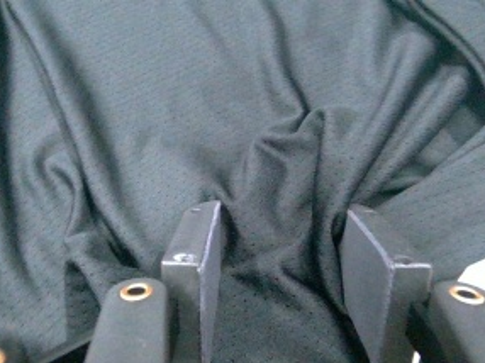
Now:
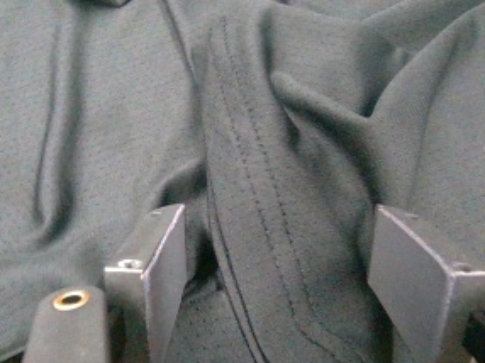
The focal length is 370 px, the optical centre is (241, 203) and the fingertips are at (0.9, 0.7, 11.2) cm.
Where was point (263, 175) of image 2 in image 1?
[131, 142]
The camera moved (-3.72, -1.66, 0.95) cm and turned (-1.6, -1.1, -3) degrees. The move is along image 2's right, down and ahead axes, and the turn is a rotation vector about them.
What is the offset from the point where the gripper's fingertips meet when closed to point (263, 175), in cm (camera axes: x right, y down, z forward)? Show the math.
Match in image 1: (131, 142)
Lens distortion: small
Corrected for the turn = (131, 142) rotated by (1.6, 1.1, 3) degrees = (142, 126)
Parallax in x = 142 - 263 = -121 px
Pixels from centre = 142 - 241 = -99 px
Depth = (focal length · move right - pixels from centre · move ahead) / parallax = (370 · (-3.72) - (-99) · 0.95) / (-121) = (-1376.4 - (-94.05)) / (-121) = -1282.35 / (-121) = 10.6 cm
Right of the camera = (x - centre x) · depth / focal length = (263 - 241) · 10.6 / 370 = 0.6 cm
Down from the camera = (y - centre y) · depth / focal length = (175 - 203) · 10.6 / 370 = -0.8 cm
Offset = (right, down, depth) - fingertips = (0.6, -0.8, 10.6) - (0.9, 0.7, 11.2) = (-0.3, -1.5, -0.6) cm
Between the fingers? maybe
